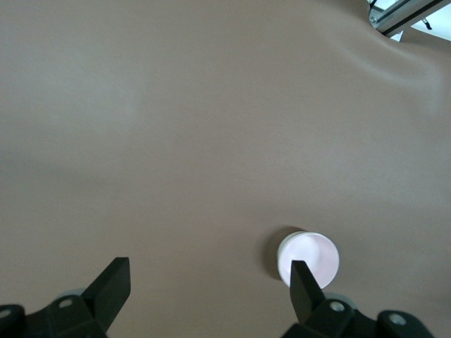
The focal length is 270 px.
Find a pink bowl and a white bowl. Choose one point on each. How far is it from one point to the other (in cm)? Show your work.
Pink bowl: pixel (313, 254), depth ≈ 54.2 cm
White bowl: pixel (281, 253), depth ≈ 52.2 cm
Gap across the image ≈ 6.9 cm
Depth gap = 54.2 - 52.2 = 2.0 cm
Total distance = √(gap across the image² + depth gap²) = √(6.9² + 2.0²) = 7.2 cm
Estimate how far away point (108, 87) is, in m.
0.507
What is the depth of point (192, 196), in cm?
54.0
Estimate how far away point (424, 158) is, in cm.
58.5
